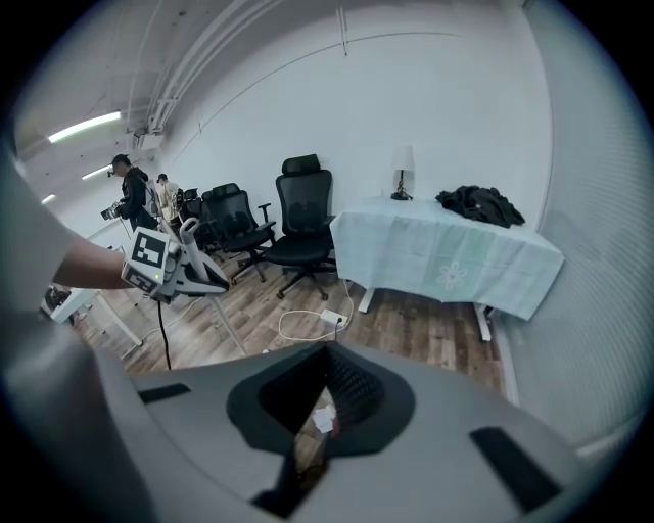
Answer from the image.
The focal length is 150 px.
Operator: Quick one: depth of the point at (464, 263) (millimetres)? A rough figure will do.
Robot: around 583 mm
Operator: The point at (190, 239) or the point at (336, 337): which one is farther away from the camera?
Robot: the point at (336, 337)
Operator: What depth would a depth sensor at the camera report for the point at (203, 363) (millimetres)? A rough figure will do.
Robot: around 811 mm
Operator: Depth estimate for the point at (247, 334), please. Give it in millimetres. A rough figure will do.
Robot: around 1044 mm
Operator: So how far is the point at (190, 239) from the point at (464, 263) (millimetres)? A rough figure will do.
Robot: around 958 mm
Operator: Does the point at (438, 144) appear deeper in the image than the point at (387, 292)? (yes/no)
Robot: no
